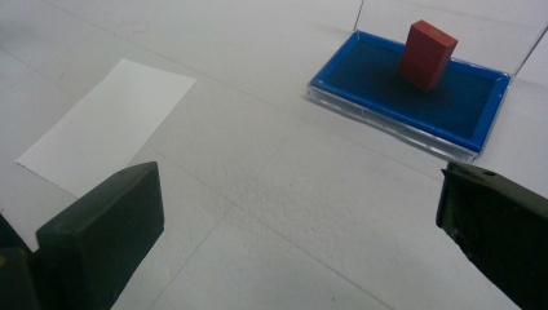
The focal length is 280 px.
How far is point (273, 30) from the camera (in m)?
0.313
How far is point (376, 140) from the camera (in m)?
0.218
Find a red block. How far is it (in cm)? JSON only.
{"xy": [427, 54], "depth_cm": 20.1}
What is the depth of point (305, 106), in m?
0.246
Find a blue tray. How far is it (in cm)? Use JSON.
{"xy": [481, 113], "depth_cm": 20.4}
